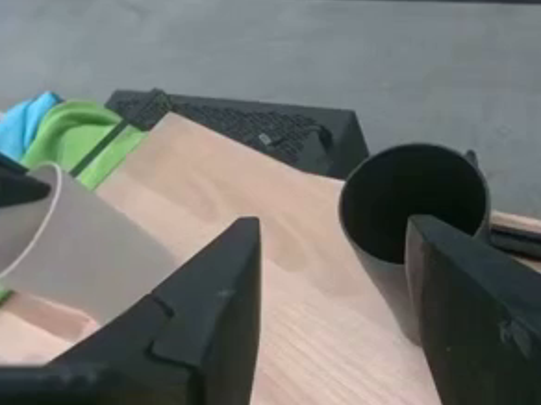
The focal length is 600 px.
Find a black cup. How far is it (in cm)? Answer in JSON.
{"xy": [415, 178], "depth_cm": 34.3}
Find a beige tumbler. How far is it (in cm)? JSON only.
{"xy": [65, 252], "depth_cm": 37.8}
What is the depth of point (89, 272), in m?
0.39
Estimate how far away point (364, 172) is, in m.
0.33
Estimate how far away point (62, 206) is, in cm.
37.8
